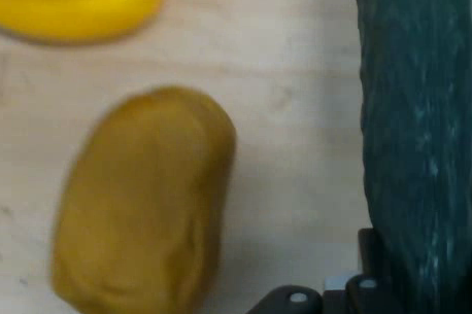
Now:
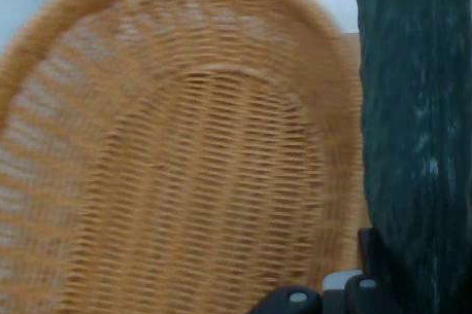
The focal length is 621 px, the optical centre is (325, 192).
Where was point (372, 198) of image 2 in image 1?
moved
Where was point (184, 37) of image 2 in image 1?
out of view
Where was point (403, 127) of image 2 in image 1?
moved
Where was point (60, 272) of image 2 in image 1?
out of view
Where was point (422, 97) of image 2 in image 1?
moved
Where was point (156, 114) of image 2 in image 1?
out of view
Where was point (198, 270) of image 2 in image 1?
out of view
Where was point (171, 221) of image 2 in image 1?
out of view
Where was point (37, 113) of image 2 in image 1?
out of view
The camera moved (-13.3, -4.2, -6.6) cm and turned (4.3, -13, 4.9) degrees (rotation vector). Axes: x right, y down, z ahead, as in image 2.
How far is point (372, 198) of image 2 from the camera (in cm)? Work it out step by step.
Same point in image 1: it moved, so can't triangulate
Depth ≈ 17.6 cm
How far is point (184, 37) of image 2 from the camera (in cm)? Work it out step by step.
Same point in image 1: out of view, so can't triangulate
Depth ≈ 41.8 cm
